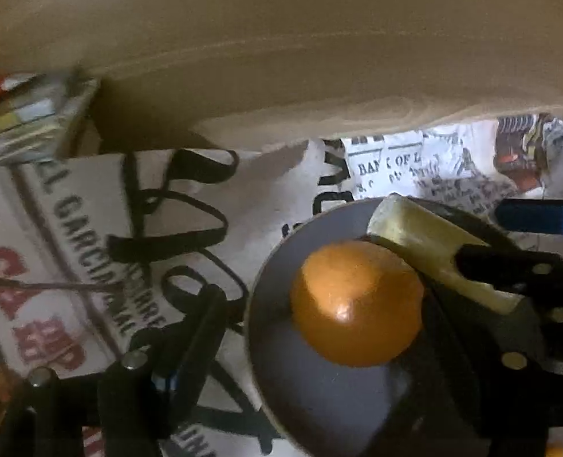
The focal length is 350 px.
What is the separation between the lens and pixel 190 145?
0.25 metres

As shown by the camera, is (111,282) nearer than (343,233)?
Yes

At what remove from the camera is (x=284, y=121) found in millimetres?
255

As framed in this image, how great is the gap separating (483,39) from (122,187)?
11.30 inches

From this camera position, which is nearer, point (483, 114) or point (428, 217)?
point (428, 217)

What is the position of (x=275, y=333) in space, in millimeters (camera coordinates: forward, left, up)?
(187, 4, -57)

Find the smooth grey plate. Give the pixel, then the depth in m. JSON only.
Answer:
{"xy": [280, 362], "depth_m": 0.176}

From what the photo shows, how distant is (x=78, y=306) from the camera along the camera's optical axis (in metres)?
0.16

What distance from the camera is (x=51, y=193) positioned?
0.397 feet

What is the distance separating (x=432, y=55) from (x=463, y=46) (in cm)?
3.2

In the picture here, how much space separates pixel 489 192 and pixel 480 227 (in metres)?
0.08

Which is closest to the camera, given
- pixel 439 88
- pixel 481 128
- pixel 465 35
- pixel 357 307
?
pixel 357 307

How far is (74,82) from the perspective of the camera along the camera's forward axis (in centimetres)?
17.3

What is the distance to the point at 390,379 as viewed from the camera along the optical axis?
175mm

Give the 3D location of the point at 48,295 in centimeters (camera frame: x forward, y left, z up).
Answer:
(14.6, 11.8, -3.6)

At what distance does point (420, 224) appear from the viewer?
0.641ft

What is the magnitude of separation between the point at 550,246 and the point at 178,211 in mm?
279

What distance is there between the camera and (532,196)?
10.64 inches
